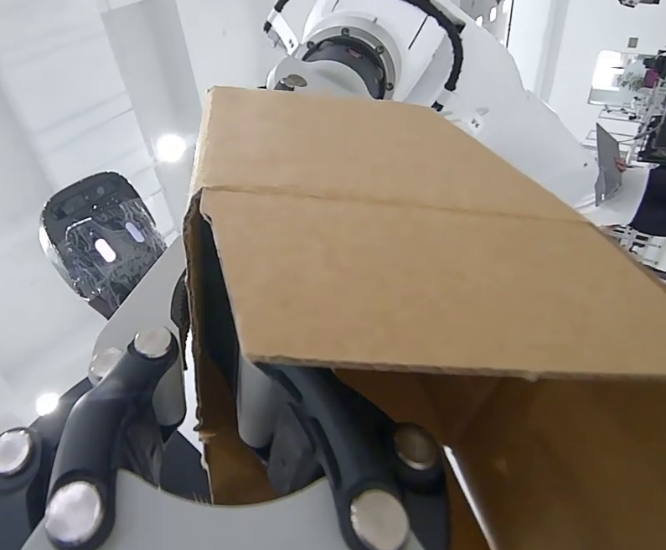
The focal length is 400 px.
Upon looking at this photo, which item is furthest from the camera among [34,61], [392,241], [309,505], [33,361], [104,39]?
[33,361]

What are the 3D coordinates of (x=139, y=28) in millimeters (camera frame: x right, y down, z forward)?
(-1765, -2276, 3235)

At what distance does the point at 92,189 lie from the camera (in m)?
0.496

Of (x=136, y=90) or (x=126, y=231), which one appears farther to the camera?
(x=136, y=90)

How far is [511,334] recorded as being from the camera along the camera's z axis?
8.1 cm

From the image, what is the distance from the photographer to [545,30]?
5950 millimetres

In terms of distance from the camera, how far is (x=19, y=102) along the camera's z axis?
2.405 meters

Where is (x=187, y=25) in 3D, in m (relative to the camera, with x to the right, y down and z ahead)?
(-1.337, -2.319, 3.356)

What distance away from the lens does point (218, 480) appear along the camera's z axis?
10.5 centimetres

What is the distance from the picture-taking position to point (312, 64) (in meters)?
0.243

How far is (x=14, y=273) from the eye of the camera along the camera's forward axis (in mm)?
2794

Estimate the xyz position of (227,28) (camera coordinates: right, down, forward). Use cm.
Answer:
(-106.1, -251.3, 377.2)

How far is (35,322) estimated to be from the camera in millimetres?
3075

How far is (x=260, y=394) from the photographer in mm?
83

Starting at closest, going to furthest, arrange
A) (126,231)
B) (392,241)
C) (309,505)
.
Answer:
(309,505)
(392,241)
(126,231)

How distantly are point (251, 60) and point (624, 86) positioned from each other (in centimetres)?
497.3

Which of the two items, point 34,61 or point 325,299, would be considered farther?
point 34,61

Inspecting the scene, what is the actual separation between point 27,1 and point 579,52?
261.88 inches

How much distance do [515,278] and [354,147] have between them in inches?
2.30

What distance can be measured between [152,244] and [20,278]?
3.299 m

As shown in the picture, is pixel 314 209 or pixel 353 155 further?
pixel 353 155

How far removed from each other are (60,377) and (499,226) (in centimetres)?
443.8

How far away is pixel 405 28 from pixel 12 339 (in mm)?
3934
